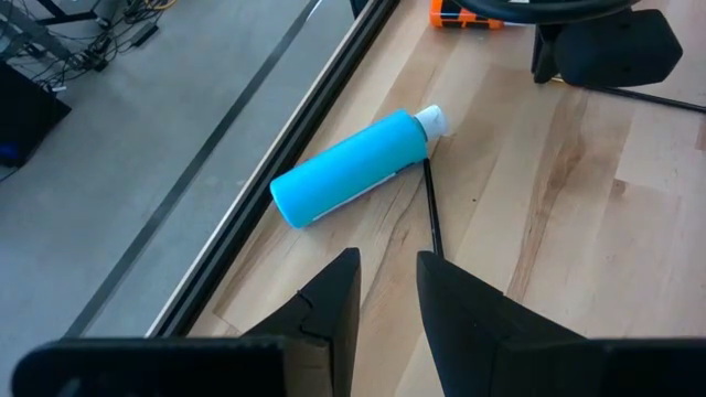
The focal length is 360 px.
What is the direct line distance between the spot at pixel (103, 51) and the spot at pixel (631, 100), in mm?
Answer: 2815 mm.
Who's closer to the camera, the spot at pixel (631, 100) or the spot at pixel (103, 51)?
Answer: The spot at pixel (631, 100).
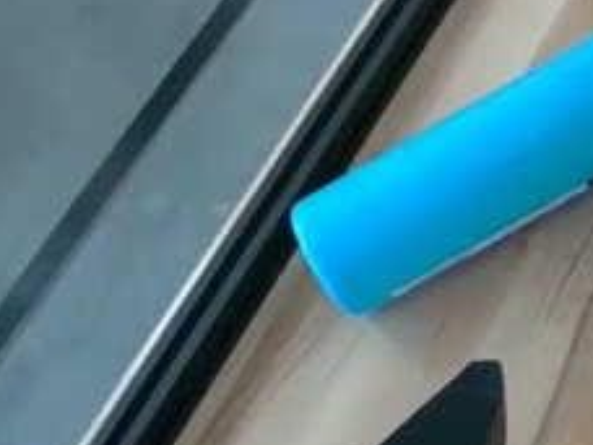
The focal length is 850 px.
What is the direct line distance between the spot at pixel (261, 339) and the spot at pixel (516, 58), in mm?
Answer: 163 mm.
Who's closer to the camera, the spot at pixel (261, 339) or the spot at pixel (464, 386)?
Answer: The spot at pixel (464, 386).
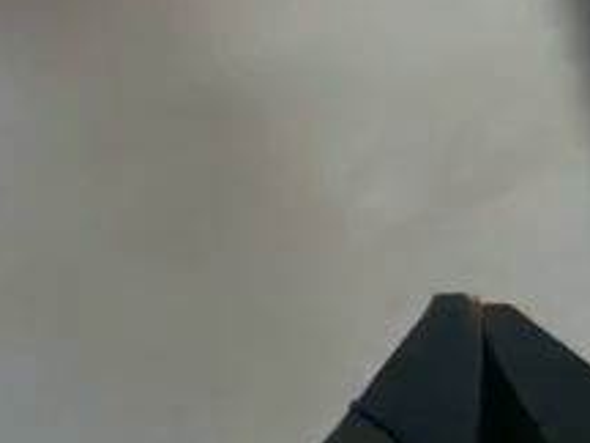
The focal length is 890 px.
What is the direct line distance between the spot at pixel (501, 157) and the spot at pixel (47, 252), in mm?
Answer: 73 mm.
